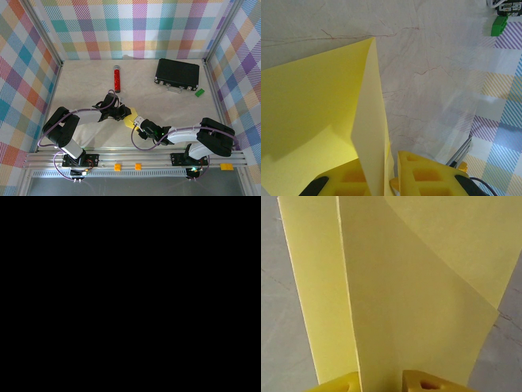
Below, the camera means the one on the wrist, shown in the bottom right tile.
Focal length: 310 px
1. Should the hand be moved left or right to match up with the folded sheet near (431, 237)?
right
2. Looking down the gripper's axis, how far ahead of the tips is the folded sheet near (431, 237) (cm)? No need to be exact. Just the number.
5
